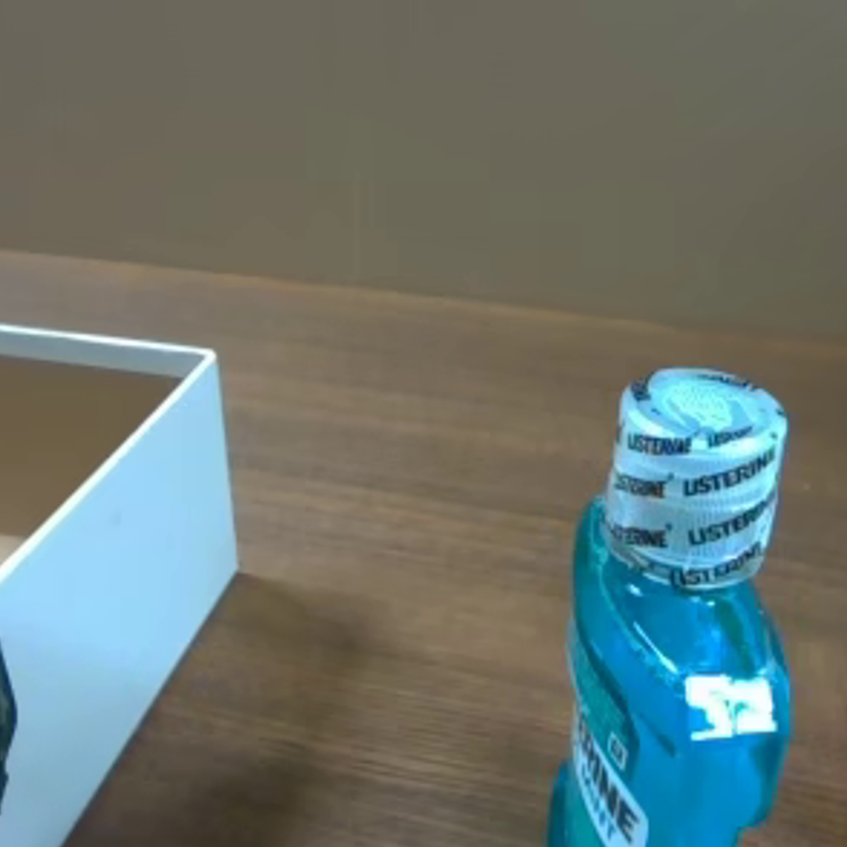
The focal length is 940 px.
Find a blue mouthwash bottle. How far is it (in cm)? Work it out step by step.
Position in the image: (666, 782)
Opposite edges: (575, 604), (770, 622)
Size in pixels = √((770 - 575)² + (622 - 604)²) = 196 px
Physical size ≈ 3.9 cm
Distance = focal length × physical size / size in pixels = 940 × 3.9 / 196 = 18.7 cm
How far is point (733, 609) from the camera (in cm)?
17.9
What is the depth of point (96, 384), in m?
0.352
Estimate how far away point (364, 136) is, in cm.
61.0
